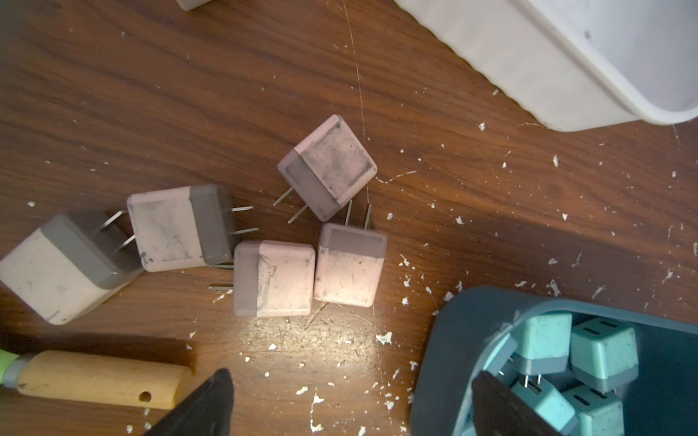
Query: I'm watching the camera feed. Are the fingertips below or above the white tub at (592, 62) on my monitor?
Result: Below
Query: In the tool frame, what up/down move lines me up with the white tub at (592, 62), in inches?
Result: 4.0 in up
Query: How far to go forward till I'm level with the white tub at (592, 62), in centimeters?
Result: About 7.2 cm
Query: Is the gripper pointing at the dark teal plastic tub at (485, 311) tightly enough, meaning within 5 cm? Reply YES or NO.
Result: NO
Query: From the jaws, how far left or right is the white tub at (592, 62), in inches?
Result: 4.4 in right
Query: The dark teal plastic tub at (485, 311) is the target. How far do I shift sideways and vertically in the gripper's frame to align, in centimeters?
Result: 8.4 cm right, 2.1 cm down
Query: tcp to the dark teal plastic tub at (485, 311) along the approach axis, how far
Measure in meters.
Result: About 0.051 m
